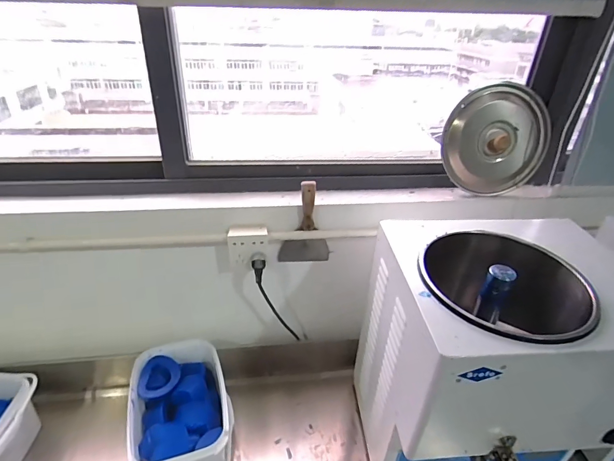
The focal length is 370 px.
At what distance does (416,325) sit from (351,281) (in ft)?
1.505

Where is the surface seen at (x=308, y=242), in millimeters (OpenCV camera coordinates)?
(4, 28, 902)

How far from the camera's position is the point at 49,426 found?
897 millimetres

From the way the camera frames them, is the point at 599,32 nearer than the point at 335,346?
Yes

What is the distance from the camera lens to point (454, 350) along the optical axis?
0.467 m

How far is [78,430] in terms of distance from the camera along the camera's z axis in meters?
0.935

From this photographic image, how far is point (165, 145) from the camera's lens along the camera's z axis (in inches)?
31.55

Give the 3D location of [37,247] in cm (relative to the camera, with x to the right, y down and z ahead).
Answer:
(-57.4, 3.7, 79.2)

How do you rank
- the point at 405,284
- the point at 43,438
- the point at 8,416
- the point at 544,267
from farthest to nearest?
1. the point at 43,438
2. the point at 8,416
3. the point at 544,267
4. the point at 405,284

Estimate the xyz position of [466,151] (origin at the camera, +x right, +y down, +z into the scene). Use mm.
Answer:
(397, -195, 924)

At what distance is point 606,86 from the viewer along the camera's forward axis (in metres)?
0.853

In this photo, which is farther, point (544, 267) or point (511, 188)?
point (511, 188)

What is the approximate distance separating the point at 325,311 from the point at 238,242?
36.7 centimetres

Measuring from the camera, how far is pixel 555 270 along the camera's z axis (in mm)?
647

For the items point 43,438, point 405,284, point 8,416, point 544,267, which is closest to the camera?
point 405,284

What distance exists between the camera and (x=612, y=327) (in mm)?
713

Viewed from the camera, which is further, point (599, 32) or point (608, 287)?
point (599, 32)

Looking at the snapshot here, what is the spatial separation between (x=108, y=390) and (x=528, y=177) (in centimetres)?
122.8

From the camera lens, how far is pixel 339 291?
102.2cm

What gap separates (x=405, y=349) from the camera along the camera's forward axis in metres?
0.600

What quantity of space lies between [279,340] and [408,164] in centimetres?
57.8

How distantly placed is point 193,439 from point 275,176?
602mm

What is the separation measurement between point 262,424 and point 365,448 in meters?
0.547
